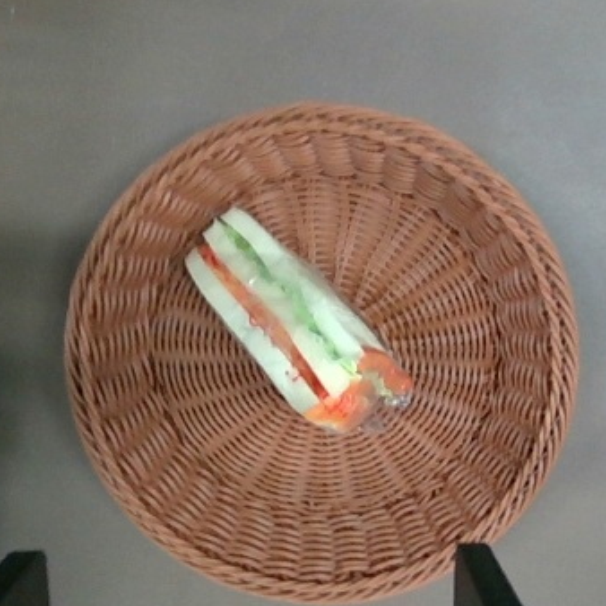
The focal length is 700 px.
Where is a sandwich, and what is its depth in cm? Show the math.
Location: (296, 323)
Opposite edges: (255, 361), (332, 292)
Apparent size = sqrt((332 - 255)^2 + (361 - 292)^2) = 103 px
True size ≈ 5.4 cm
Distance from the camera = focal length * true size / apparent size = 700 * 5.4 / 103 = 36.7 cm
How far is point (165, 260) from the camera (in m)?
0.426
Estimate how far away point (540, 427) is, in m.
0.401
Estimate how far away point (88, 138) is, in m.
0.429
